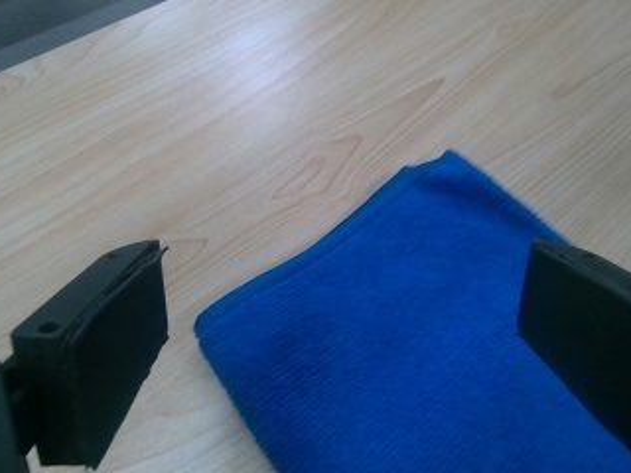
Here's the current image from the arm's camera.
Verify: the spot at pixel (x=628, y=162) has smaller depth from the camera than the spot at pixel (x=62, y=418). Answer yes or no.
No.
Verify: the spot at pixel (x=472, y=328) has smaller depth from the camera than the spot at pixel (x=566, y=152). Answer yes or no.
Yes.
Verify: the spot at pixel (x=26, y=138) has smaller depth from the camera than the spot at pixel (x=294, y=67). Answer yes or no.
Yes.
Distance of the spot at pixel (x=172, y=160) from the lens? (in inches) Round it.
9
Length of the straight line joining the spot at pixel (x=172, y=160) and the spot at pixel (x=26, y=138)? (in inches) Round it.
3
